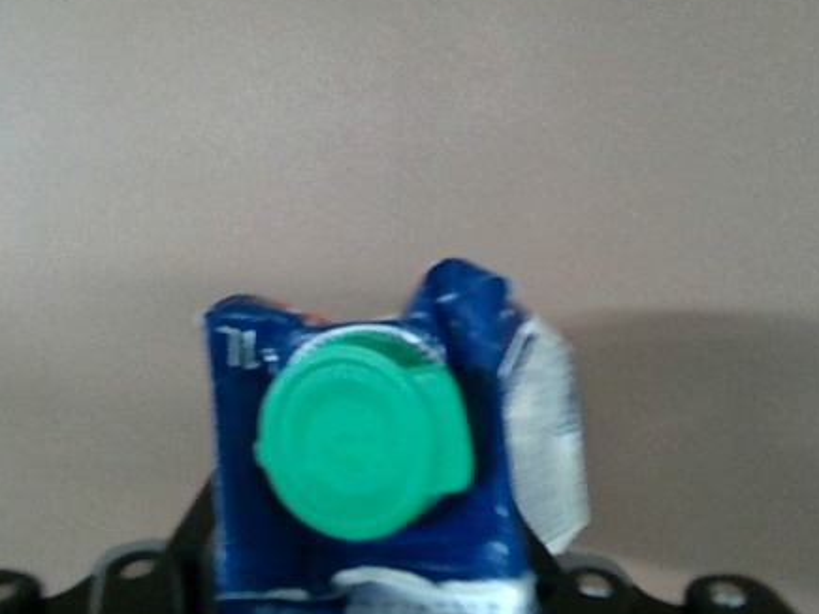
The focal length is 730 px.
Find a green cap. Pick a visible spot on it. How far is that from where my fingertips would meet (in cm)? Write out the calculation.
Where the fingertips would meet: pixel (363, 511), depth ≈ 16.4 cm
Green cap: pixel (362, 436), depth ≈ 10.6 cm
Forward = object depth - fingertip depth = 10.6 - 16.4 = -5.8 cm
Right of the fingertips ≈ 0.4 cm
Down from the fingertips ≈ -3.2 cm
Straight-line distance = √(forward² + right² + down²) = √((-5.8)² + 0.4² + (-3.2)²) = 6.6 cm
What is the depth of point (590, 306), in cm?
29.3
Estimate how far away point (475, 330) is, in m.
0.114
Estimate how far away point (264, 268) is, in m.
0.346
